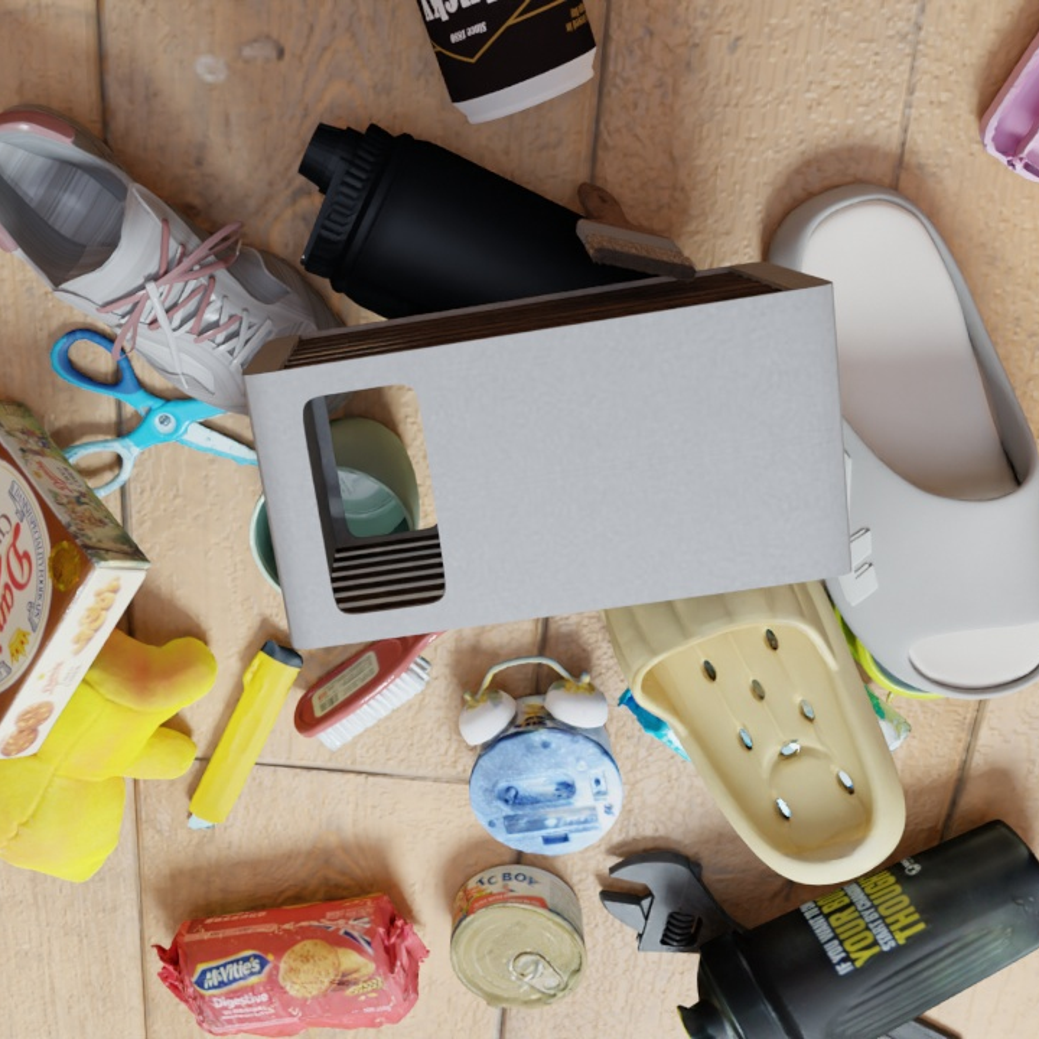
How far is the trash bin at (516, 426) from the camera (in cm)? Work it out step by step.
Edge pixels: (263, 491), (839, 410)
Real size across the view: about 25.1 cm
Size in the image = sqrt((839 - 263)^2 + (491 - 410)^2) = 582 px
Focal length: about 1320 px
Depth = focal length * real size / size in the image = 1320 * 25.1 / 582 = 56.9 cm
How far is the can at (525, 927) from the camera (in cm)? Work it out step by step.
Edge pixels: (517, 864), (517, 1008)
Real size across the view: about 9.2 cm
Size in the image = 1008 - 864 = 144 px
Depth = focal length * real size / size in the image = 1320 * 9.2 / 144 = 84.3 cm
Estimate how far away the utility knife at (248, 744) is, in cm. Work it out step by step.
Edge pixels: (284, 646), (199, 830)
Real size across the view: about 12.7 cm
Size in the image = sqrt((284 - 199)^2 + (830 - 646)^2) = 203 px
Depth = focal length * real size / size in the image = 1320 * 12.7 / 203 = 82.6 cm
